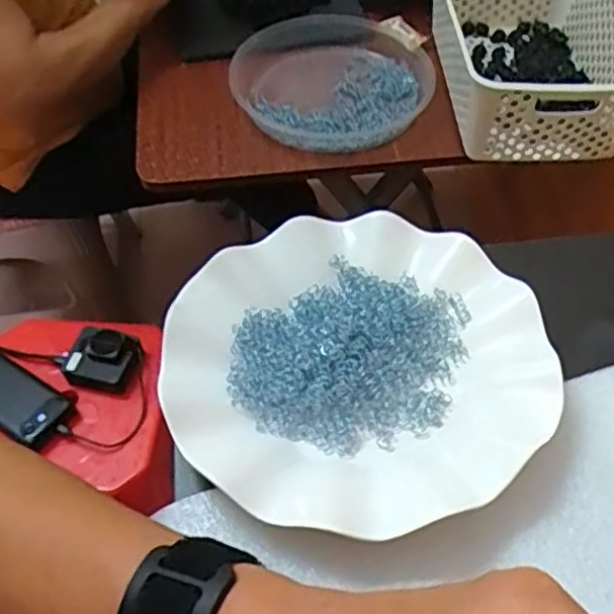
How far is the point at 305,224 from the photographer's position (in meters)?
0.393

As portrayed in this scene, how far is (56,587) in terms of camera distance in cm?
25.4

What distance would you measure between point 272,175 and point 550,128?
0.306 m

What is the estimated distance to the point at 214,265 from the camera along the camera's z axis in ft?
1.229

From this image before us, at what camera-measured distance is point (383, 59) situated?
86.6 centimetres

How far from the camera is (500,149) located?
2.431 ft

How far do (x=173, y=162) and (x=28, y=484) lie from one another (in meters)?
0.545

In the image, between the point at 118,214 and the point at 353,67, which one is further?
the point at 118,214

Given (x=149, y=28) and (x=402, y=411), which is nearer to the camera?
(x=402, y=411)

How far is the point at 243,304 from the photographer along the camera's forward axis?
1.194ft

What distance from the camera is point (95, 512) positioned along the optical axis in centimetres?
27.2

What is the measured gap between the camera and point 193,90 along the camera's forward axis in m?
0.813

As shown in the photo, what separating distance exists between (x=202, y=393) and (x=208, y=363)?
18 mm

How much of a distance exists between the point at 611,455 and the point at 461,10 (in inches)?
29.34

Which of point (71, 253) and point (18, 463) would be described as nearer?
point (18, 463)

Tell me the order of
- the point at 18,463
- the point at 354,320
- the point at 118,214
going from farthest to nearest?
the point at 118,214
the point at 354,320
the point at 18,463

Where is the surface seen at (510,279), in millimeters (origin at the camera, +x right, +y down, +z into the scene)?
(106, -14, 356)

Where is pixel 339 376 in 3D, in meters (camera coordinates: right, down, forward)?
(0.016, 0.033, 0.329)

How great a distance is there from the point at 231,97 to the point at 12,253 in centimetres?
46.5

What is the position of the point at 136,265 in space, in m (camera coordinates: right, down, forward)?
(-0.303, -0.074, 1.255)

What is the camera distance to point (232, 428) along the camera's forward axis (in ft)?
1.045

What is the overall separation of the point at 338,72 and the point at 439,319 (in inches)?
22.44

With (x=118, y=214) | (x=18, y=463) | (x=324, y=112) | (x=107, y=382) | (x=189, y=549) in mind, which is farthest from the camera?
(x=118, y=214)
